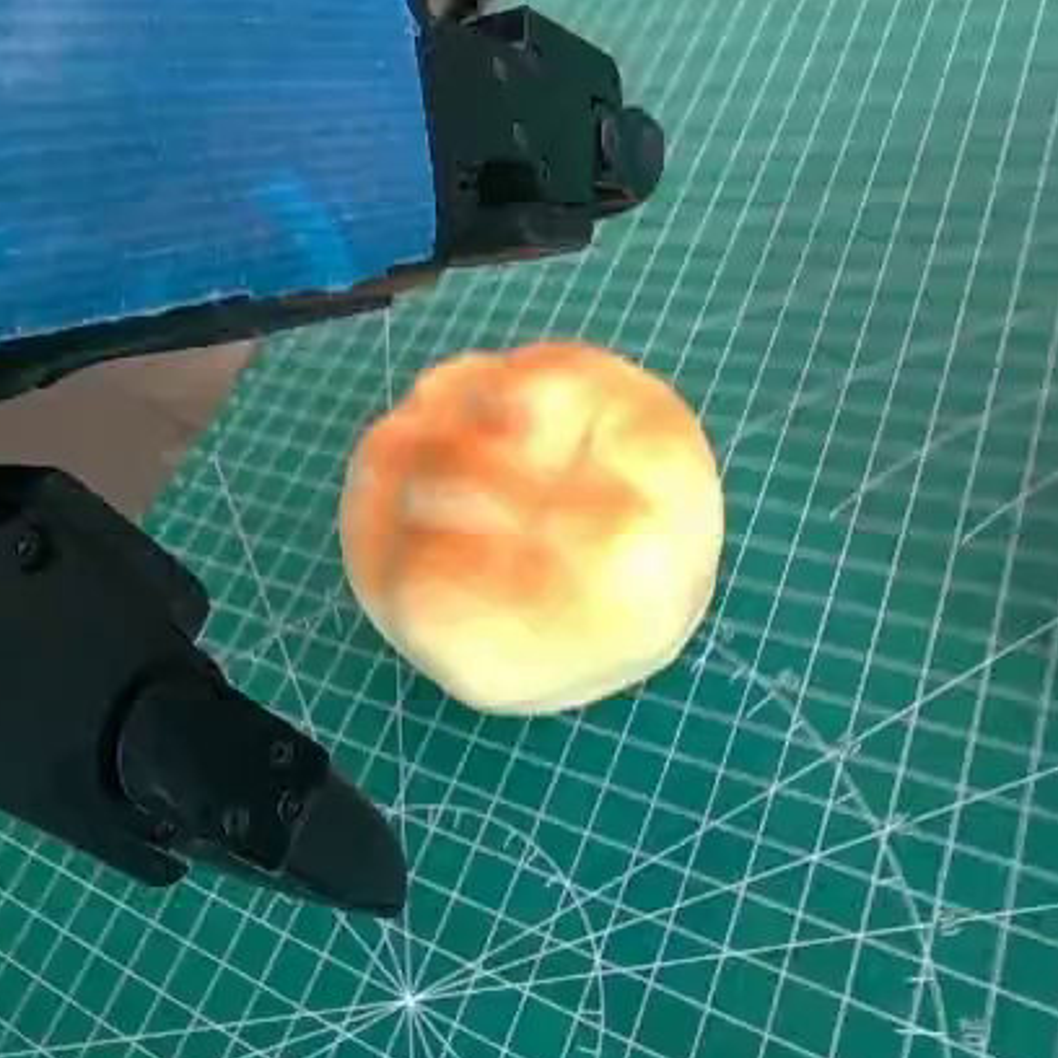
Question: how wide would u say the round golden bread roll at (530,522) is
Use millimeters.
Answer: 73 millimeters

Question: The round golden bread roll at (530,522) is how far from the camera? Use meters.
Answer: 0.181 meters

